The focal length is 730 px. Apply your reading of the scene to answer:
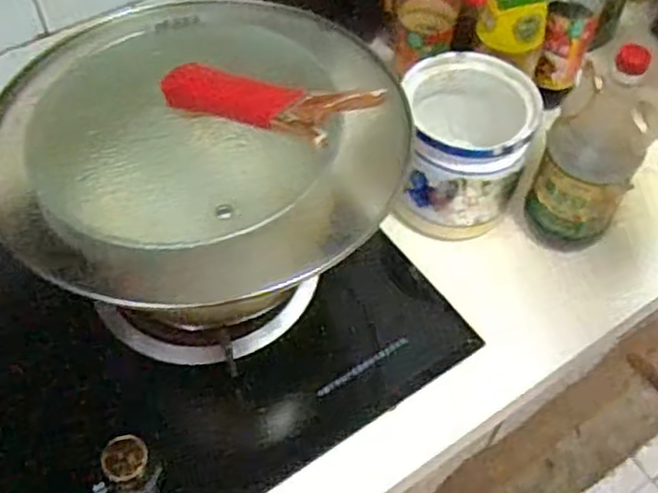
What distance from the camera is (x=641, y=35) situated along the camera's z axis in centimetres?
100.1

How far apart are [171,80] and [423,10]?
0.351 meters

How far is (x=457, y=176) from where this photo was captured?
2.233 ft

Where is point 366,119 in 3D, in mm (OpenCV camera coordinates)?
(40, -134, 766)

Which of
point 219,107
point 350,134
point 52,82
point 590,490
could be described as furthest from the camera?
point 590,490

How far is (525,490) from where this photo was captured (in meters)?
1.391

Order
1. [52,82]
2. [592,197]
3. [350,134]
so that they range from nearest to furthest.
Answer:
[52,82] → [592,197] → [350,134]

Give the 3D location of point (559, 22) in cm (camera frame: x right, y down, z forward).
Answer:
(25.4, -24.7, 80.4)

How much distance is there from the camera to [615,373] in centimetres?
149.5

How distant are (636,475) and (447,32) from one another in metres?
1.054

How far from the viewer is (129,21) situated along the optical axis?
632 mm

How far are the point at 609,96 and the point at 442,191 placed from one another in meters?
0.169

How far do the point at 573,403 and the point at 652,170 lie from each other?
2.468 feet

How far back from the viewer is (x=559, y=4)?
2.658ft

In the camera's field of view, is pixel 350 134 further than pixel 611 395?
No

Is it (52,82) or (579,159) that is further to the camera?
(579,159)

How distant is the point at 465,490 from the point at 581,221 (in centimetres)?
82.4

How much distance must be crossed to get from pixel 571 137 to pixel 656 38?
1.414 feet

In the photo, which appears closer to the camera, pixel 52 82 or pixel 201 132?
pixel 201 132

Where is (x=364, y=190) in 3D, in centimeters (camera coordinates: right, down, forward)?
(3.7, -6.0, 77.5)

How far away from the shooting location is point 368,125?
770mm

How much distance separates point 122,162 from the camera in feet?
1.713

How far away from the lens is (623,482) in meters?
1.430
